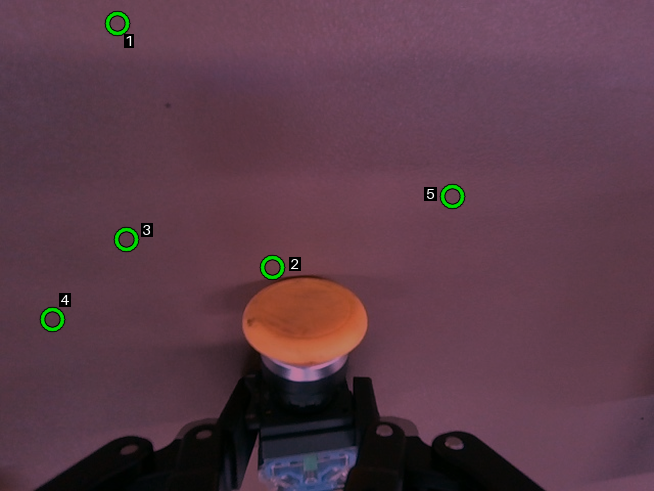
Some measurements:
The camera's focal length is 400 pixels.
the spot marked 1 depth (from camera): 9.8 centimetres.
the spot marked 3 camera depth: 12.2 centimetres.
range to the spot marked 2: 13.6 centimetres.
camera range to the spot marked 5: 13.8 centimetres.
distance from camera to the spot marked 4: 12.9 centimetres.
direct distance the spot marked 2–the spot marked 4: 7.4 centimetres.
